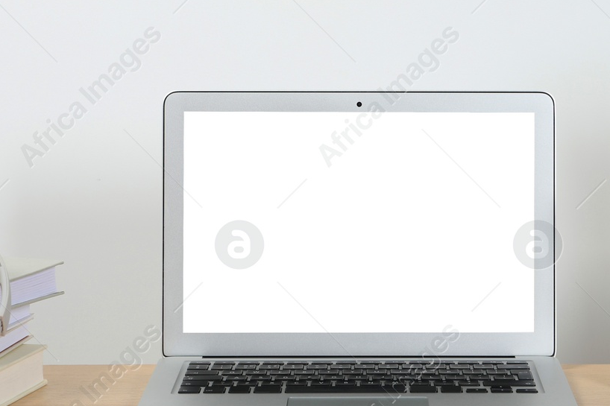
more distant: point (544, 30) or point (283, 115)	point (544, 30)
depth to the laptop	911 mm
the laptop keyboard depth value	866 mm
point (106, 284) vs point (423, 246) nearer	point (423, 246)
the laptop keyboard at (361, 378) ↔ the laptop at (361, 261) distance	95 mm
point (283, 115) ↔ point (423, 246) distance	159 mm
